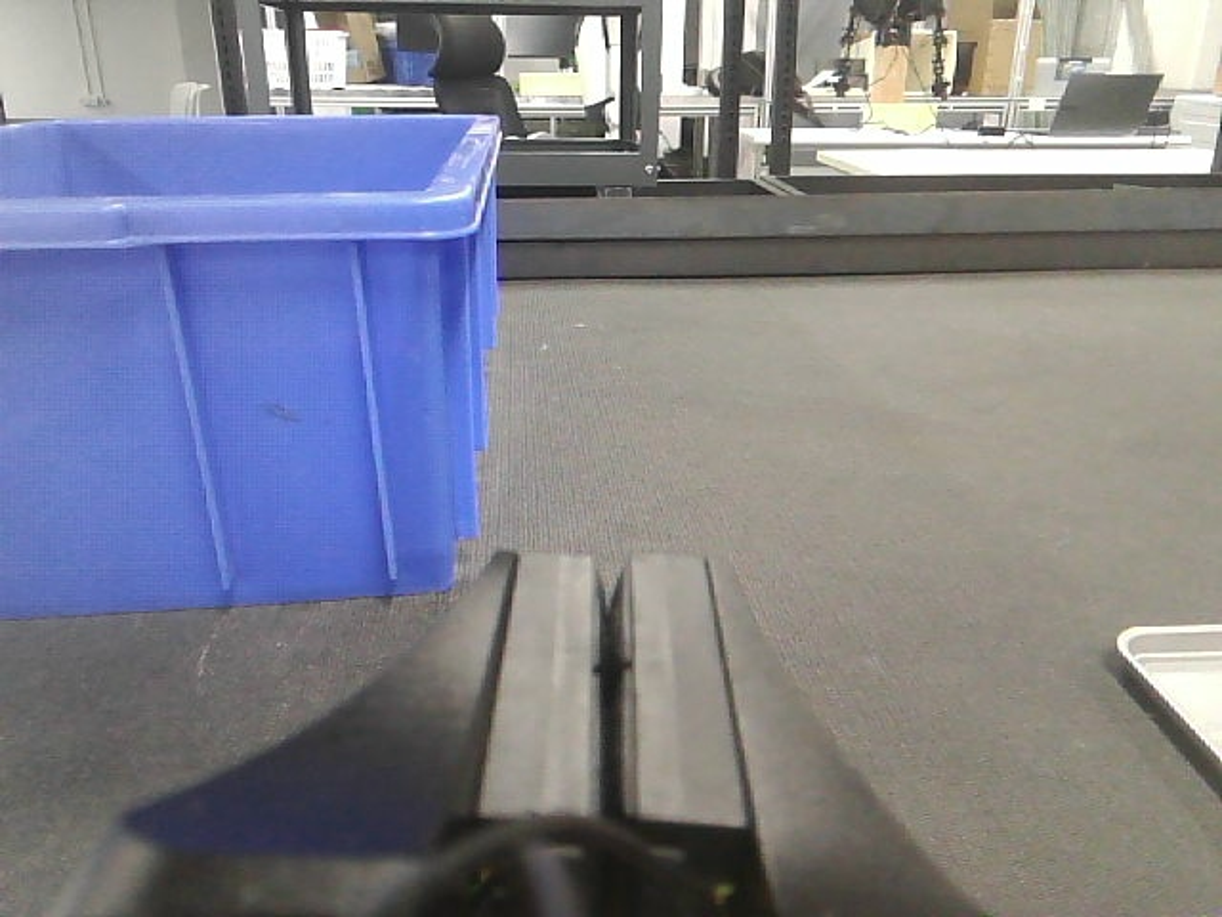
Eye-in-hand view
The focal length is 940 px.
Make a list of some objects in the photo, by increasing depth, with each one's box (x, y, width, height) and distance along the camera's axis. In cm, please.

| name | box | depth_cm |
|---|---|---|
| blue plastic bin | [0, 115, 498, 502] | 34.8 |
| white tray | [1117, 625, 105, 143] | 35.7 |

